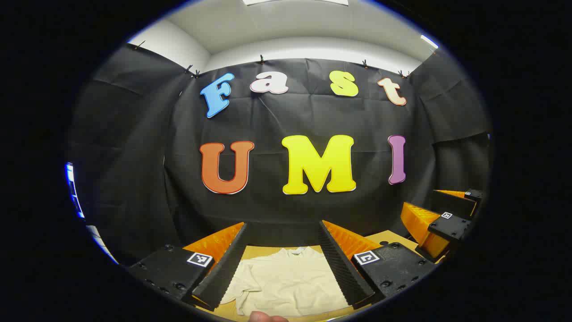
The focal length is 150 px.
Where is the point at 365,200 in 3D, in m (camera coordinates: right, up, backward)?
(0.393, -0.204, -0.598)

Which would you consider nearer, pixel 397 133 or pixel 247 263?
pixel 247 263

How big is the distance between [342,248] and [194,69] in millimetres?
1383

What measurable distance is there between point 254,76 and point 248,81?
6.2 cm

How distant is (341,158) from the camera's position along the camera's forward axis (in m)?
0.607

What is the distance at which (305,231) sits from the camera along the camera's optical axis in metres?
0.606

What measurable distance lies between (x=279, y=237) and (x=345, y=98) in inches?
34.69

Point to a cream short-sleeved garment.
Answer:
[286, 279]

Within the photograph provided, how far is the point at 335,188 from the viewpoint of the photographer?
602 mm

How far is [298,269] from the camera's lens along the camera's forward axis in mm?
394

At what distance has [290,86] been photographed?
2.261 feet

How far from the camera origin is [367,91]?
25.57 inches

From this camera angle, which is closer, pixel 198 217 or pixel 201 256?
pixel 201 256

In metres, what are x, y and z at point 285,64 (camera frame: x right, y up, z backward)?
(0.007, 0.726, -0.708)

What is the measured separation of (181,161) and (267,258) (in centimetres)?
71.9

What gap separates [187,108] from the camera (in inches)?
27.13

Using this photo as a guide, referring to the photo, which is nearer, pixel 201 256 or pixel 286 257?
pixel 201 256

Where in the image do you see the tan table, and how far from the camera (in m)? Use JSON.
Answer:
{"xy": [393, 237], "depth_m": 0.492}

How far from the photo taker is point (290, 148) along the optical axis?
0.624 metres
